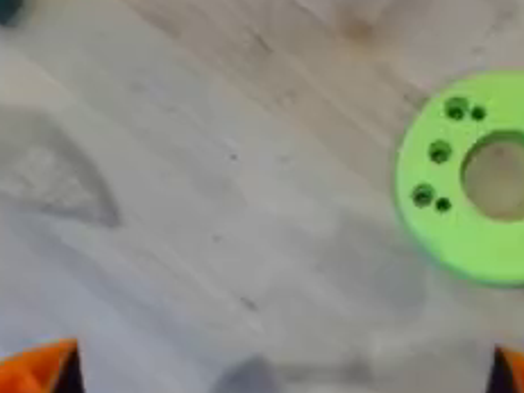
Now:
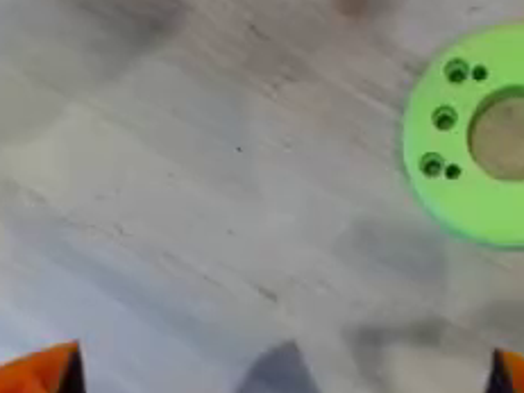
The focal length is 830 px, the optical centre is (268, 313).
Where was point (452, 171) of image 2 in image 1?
[442, 204]
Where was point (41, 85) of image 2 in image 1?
[41, 70]
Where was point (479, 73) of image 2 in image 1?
[477, 114]
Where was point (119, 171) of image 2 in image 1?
[111, 165]
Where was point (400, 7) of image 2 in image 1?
[407, 39]
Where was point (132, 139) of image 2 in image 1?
[128, 135]
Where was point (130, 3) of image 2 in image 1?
[140, 0]
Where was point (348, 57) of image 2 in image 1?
[351, 81]
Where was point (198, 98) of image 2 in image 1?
[199, 103]
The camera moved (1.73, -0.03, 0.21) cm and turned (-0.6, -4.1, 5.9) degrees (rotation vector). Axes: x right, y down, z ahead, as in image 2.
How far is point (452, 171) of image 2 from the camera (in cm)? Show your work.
Match in image 1: (442, 204)
Lens distortion: small
Corrected for the turn = (442, 204) rotated by (0.6, 4.1, -5.9) degrees = (492, 172)
Shift in x = 492 − 452 = 40 px
Pixels from centre = 492 − 268 = 224 px
Depth = (focal length × move right − pixels from centre × move ahead) / shift = (830 × 1.73 − 224 × 0.21) / 40 = (1435.9 − 47.04) / 40 = 1388.86 / 40 = 34.7 cm
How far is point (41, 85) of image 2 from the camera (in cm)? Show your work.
Match in image 1: (41, 70)
Lens distortion: small
Corrected for the turn = (41, 70) rotated by (0.6, 4.1, -5.9) degrees = (79, 86)
Shift in x = 79 − 41 = 38 px
Pixels from centre = 79 − 268 = -189 px
Depth = (focal length × move right − pixels from centre × move ahead) / shift = (830 × 1.73 − (-189) × 0.21) / 38 = (1435.9 − (-39.69)) / 38 = 1475.59 / 38 = 38.8 cm
